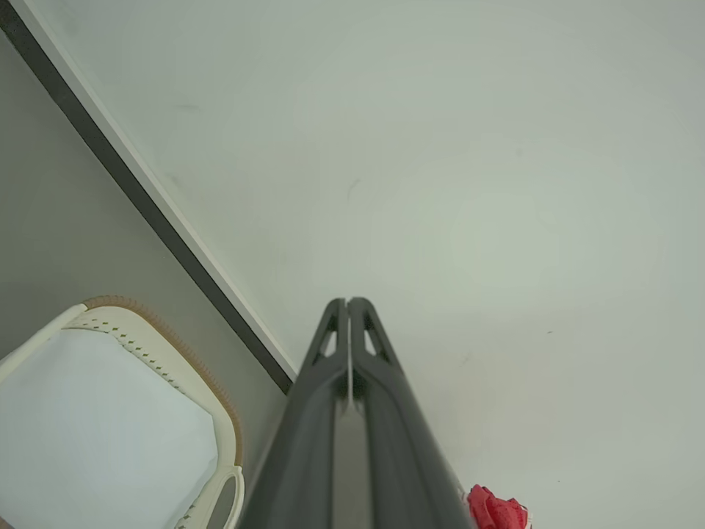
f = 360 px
### distance from camera to point x=61, y=370? Reply in plain English.
Point x=61, y=370 sits 0.378 meters from the camera.

### How far is point x=21, y=192 from me, looking through this camera? Reply in plain English.
The camera sees point x=21, y=192 at a depth of 0.463 meters.

### Find the distance between point x=484, y=92 and the camera. Reply in plain English.
Looking through the camera, point x=484, y=92 is about 0.495 meters away.

### How far is point x=56, y=95 from me, looking through this camera? Reply in plain English.
Point x=56, y=95 lies at roughly 0.540 meters from the camera.

### Determine the distance from point x=652, y=286 to point x=601, y=59. Reply in plain English.
distance from point x=652, y=286 to point x=601, y=59 is roughly 0.390 meters

### Distance of point x=484, y=92 relative to point x=319, y=271? Reply in plain English.
The direct distance between point x=319, y=271 and point x=484, y=92 works out to 0.384 meters.

### Estimate depth: point x=601, y=59. Reply in plain English.
From the viewpoint of this photo, point x=601, y=59 is 0.461 meters away.

### How far away does point x=319, y=271 sit from the point where this was shot? Reply in plain English.
From where the picture was taken, point x=319, y=271 is about 0.672 meters away.

